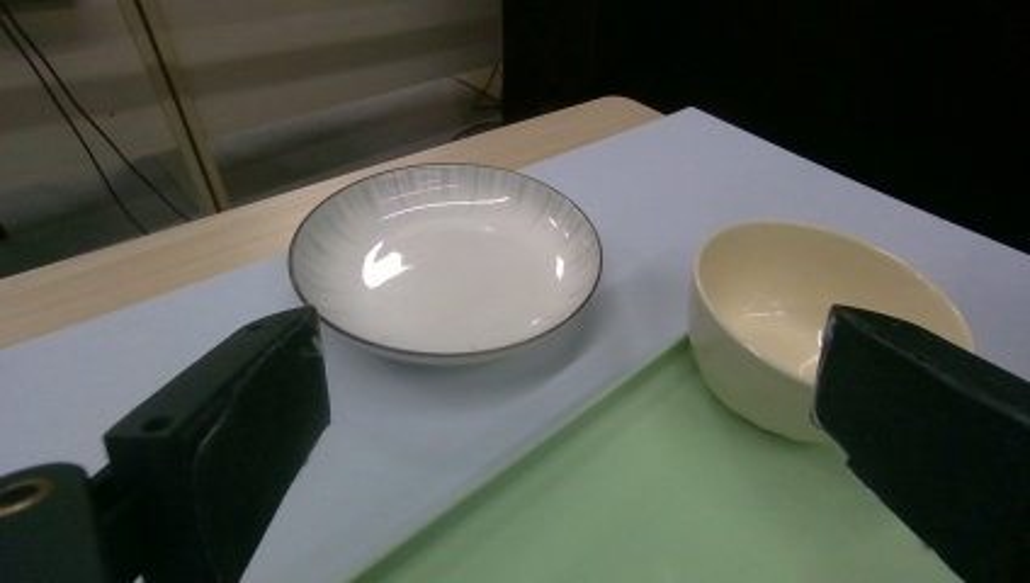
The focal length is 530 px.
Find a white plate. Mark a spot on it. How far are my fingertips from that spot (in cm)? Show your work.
Where the fingertips would meet: pixel (560, 326), depth: about 11.4 cm
White plate: pixel (443, 261), depth: about 33.6 cm
Ahead = object depth - fingertip depth = 33.6 - 11.4 = 22.2 cm
Right of the fingertips: about -5.5 cm
Down from the fingertips: about -2.7 cm
Distance = sqrt(ahead^2 + right^2 + down^2) = sqrt(22.2^2 + (-5.5)^2 + (-2.7)^2) = 23.0 cm
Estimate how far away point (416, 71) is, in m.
1.521
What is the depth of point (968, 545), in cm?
6.5
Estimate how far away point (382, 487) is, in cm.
23.1
